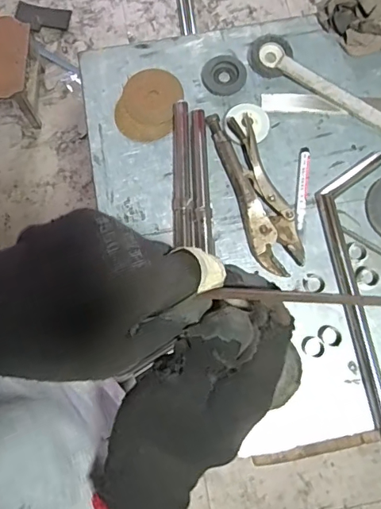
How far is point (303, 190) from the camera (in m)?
0.584
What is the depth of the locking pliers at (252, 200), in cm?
58.2
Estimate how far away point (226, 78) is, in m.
0.637
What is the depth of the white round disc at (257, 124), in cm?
61.4
